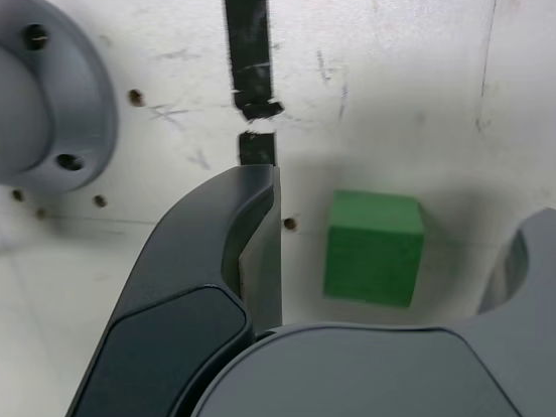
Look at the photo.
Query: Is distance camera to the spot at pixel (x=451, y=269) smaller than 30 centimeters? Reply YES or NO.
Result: YES
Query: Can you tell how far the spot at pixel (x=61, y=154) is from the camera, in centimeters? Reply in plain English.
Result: In camera coordinates, the spot at pixel (x=61, y=154) has a depth of 19.9 centimeters.
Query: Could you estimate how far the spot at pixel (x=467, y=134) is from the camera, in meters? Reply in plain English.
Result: Measured from the camera, the spot at pixel (x=467, y=134) is 0.167 meters away.
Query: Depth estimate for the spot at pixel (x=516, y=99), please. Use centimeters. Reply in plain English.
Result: Looking through the camera, the spot at pixel (x=516, y=99) is about 15.8 centimeters away.
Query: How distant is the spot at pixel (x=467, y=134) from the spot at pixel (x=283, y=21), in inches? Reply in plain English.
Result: The 3D distance between the spot at pixel (x=283, y=21) and the spot at pixel (x=467, y=134) comes to 3.5 inches.
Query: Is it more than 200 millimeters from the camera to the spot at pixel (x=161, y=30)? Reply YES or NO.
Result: NO
